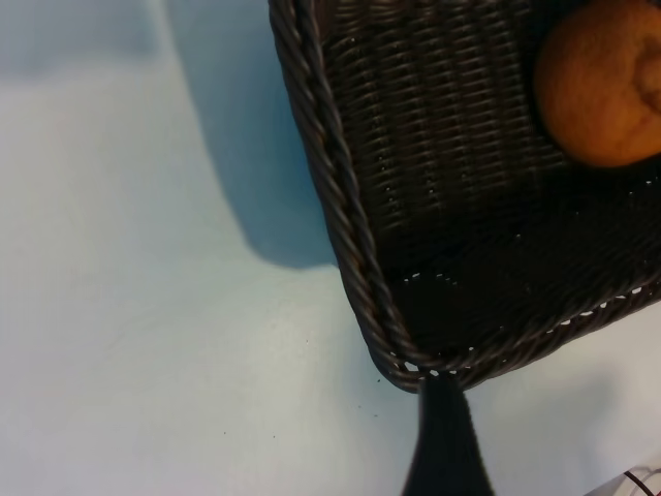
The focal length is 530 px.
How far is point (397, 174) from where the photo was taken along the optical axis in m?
0.283

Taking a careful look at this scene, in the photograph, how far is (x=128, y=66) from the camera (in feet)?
0.817

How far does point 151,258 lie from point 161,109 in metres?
0.074

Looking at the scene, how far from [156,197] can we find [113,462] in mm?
142

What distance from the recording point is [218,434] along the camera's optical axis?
301 mm

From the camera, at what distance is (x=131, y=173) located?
258mm

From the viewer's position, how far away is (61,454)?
0.273 metres

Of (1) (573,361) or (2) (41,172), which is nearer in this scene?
(2) (41,172)

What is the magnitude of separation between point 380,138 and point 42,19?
161 mm

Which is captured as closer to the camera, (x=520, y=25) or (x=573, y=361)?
(x=520, y=25)

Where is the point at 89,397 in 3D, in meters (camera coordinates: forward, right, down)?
(0.272, -0.125, 0.082)

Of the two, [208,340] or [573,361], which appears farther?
[573,361]

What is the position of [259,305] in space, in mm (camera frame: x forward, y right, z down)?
(295, -43, 39)

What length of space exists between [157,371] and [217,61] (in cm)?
16.2

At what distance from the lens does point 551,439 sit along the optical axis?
392 millimetres

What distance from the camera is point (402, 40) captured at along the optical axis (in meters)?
0.270

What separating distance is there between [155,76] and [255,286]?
117 millimetres

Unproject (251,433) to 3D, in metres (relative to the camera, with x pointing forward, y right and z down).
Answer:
(0.308, -0.049, 0.114)

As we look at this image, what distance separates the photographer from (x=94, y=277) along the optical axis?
0.262 metres

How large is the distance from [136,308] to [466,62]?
0.699 ft

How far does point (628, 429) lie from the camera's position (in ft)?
1.374
